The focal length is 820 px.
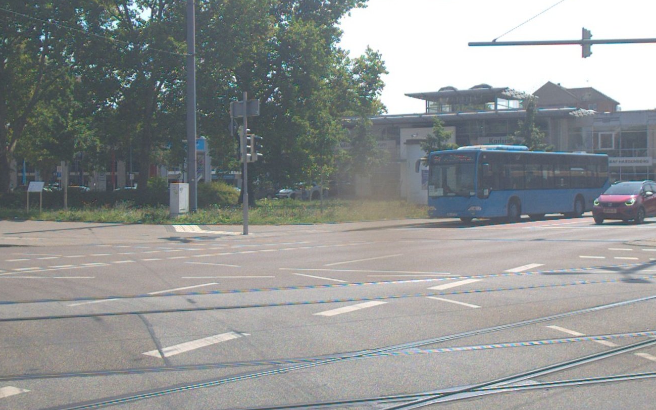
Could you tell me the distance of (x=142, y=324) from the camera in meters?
8.74

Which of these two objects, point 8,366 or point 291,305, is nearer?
point 8,366

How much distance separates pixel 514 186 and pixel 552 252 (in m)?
16.4

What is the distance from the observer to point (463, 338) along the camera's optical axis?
8277mm

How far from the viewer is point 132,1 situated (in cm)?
4585

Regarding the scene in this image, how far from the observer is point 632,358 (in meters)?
7.33

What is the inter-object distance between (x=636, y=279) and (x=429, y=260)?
403 cm

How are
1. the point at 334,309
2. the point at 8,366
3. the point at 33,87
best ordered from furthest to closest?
1. the point at 33,87
2. the point at 334,309
3. the point at 8,366

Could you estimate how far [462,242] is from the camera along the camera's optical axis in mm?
20795

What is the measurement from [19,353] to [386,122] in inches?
2832

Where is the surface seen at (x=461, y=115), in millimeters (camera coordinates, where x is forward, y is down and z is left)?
(73711, -7635, -11994)

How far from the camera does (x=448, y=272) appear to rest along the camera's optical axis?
552 inches

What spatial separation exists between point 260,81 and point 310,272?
46403mm

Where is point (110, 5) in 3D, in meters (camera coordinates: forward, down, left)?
(43.48, -10.33, 11.78)

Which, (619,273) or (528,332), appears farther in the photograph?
(619,273)

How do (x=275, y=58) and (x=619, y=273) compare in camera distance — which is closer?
(x=619, y=273)

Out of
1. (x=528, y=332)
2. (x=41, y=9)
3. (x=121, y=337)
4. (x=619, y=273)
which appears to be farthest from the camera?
(x=41, y=9)

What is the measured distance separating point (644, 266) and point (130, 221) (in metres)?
19.9

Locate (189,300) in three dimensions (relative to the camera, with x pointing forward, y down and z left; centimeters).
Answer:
(1073, 120, 183)

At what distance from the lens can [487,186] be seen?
32665 millimetres

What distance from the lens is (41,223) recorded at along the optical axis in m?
28.8

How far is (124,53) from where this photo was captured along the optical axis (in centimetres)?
4287

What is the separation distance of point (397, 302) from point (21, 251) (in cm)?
1144
